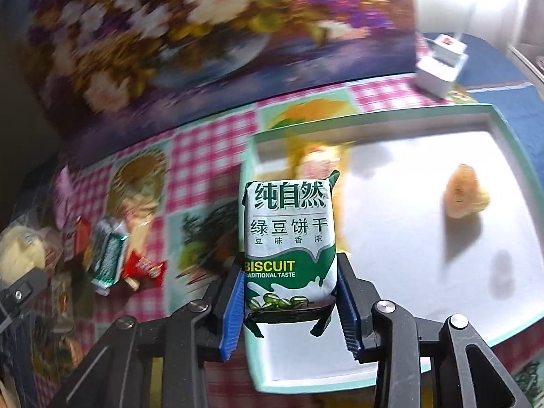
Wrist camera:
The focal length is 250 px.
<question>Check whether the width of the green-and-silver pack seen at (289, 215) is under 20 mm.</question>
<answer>no</answer>
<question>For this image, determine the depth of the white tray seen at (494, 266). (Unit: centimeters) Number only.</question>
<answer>16.2</answer>
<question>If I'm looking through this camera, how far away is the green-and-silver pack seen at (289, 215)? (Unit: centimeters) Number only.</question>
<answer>11.0</answer>
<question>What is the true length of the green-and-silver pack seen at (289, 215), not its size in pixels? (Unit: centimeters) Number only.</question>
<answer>6.4</answer>
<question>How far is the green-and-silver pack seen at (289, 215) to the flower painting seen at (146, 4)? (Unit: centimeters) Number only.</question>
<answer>30.5</answer>
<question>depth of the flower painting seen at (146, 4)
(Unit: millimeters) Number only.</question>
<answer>203</answer>
